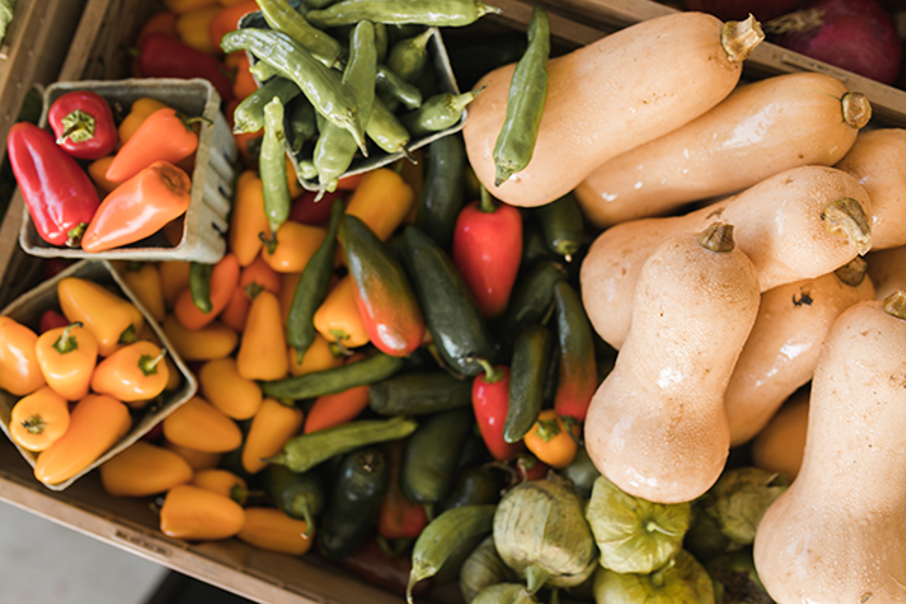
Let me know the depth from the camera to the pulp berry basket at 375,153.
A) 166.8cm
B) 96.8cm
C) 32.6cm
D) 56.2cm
D

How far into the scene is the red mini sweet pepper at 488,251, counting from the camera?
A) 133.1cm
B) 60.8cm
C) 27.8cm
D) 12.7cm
B

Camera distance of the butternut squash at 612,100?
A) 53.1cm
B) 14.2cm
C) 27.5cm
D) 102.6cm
A

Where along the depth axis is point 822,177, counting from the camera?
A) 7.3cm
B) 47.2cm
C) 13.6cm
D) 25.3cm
B

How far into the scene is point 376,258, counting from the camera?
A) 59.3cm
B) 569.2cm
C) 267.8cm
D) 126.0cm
A

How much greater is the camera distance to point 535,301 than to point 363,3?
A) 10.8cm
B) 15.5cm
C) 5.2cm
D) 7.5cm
A

